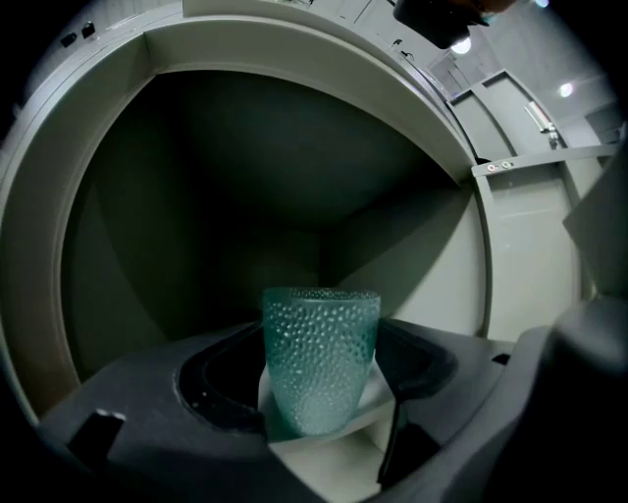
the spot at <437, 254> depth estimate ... 13 centimetres
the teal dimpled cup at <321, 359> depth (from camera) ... 7 centimetres
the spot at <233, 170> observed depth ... 17 centimetres
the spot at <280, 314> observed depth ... 7 centimetres
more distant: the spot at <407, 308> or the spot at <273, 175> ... the spot at <273, 175>
